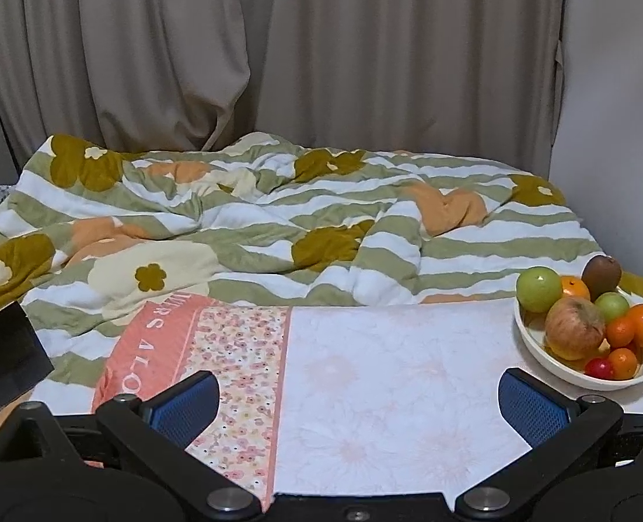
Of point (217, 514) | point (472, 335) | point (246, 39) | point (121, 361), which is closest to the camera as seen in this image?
point (217, 514)

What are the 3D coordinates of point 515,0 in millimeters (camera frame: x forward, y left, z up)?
(1194, -641, 906)

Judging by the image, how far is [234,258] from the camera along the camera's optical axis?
904 millimetres

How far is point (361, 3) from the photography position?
1268mm

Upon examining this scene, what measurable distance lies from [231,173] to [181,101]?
1.299ft

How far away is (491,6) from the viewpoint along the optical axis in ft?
4.11

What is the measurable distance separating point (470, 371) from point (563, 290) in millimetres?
160

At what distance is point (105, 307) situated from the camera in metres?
0.80

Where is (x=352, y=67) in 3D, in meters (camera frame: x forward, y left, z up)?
(1.404, -0.096, 0.671)

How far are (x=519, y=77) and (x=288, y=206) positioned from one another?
39.16 inches

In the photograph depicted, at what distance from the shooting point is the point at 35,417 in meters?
0.08

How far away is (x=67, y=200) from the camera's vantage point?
3.373ft

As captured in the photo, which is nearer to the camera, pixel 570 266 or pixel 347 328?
pixel 347 328

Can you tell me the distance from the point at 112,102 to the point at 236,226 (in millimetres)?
759

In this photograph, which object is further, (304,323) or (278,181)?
(278,181)

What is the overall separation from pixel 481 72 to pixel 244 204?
3.291ft

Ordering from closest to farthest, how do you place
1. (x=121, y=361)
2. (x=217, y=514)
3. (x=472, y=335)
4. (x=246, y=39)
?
(x=217, y=514)
(x=121, y=361)
(x=472, y=335)
(x=246, y=39)

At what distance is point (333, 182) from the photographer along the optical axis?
4.052 ft

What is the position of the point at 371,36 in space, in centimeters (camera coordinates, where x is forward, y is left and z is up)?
(135.6, -16.0, 77.6)

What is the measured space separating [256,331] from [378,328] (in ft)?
0.46

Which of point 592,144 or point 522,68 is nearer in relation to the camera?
point 592,144

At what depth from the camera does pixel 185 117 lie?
1415 millimetres

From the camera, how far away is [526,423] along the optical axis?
0.11 m
